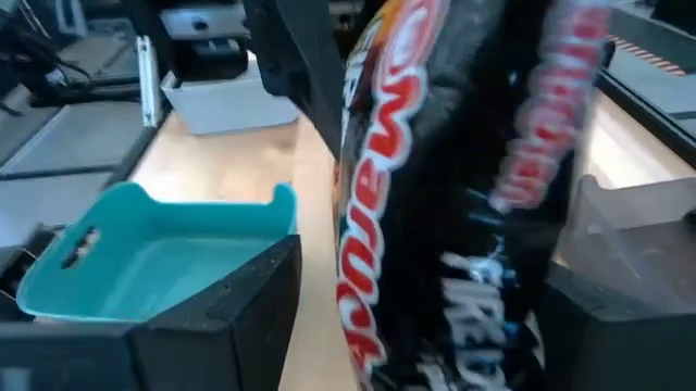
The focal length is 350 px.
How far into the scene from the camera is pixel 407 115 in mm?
68

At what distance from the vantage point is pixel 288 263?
0.286 feet

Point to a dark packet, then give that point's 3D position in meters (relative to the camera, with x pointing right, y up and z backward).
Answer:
(457, 206), at (0.021, -0.002, -0.066)

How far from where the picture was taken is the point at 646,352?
49mm

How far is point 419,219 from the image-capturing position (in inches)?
2.69

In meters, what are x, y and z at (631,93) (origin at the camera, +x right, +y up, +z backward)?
(0.423, 0.153, -0.523)

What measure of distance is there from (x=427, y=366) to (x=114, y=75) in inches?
31.93

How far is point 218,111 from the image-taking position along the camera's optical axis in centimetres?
51.8

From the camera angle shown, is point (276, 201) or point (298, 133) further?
point (298, 133)

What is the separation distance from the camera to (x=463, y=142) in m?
0.065

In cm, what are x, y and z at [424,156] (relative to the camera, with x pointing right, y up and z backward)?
(1.5, 0.8, -6.7)

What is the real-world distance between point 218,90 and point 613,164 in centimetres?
52.3

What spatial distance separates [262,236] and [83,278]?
0.528 ft

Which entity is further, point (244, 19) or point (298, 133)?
point (298, 133)

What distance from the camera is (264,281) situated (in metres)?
0.074

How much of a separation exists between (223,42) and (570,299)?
16.4cm

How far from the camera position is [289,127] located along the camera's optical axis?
1.803 feet

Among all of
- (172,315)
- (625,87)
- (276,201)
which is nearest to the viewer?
(172,315)
